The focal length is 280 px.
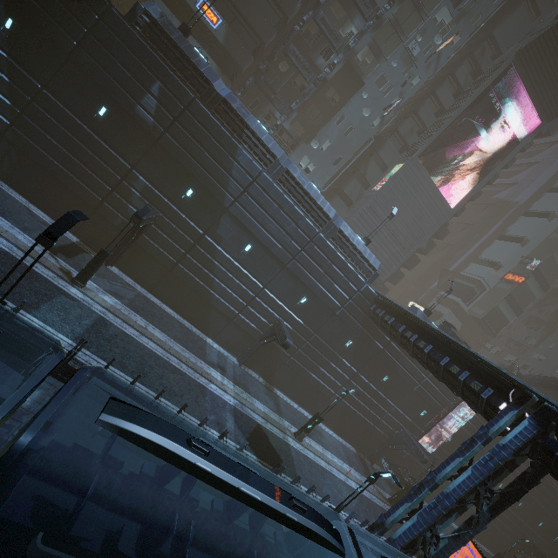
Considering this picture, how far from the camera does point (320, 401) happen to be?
25781 mm

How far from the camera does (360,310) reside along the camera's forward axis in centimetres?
2364

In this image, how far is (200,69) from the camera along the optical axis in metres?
17.5

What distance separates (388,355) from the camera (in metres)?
25.4

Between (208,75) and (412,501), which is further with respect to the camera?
(208,75)

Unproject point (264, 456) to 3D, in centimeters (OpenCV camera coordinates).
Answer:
(-82, 1006, 1581)

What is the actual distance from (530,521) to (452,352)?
43.2 meters

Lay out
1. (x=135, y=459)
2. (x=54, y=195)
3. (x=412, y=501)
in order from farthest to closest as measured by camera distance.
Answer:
(x=54, y=195)
(x=412, y=501)
(x=135, y=459)

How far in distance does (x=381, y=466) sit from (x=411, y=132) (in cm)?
3855

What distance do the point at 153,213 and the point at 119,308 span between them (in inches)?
240

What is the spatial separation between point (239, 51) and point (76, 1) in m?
13.6

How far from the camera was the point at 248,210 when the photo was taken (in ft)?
65.0

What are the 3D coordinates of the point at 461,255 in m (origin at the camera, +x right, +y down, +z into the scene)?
(36.44, -4.61, 55.66)

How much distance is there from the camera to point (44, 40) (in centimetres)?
1560

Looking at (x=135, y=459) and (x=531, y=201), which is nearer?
(x=135, y=459)

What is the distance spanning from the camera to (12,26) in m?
15.2

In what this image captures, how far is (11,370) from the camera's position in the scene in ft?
29.9

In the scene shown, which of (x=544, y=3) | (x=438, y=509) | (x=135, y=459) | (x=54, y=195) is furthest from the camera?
(x=544, y=3)

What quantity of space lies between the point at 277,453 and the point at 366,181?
103 feet

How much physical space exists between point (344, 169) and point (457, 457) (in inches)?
1146

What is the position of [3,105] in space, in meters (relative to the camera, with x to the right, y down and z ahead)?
(-15.73, -9.92, 15.91)

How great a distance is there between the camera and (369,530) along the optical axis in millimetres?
12648
